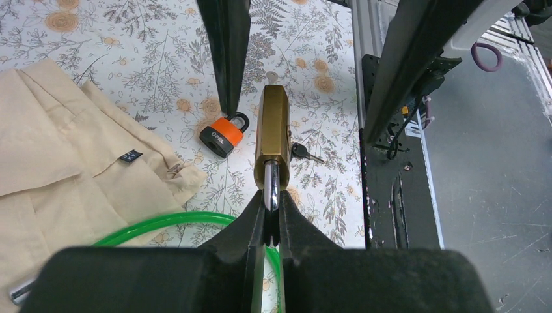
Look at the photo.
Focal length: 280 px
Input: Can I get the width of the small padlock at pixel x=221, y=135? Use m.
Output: 0.042 m
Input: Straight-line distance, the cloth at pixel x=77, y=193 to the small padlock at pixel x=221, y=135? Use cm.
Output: 16.9 cm
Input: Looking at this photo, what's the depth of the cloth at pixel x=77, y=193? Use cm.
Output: 26.5 cm
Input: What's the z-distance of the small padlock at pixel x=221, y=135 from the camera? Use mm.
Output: 367 mm
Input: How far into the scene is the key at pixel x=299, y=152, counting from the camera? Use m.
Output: 0.412 m
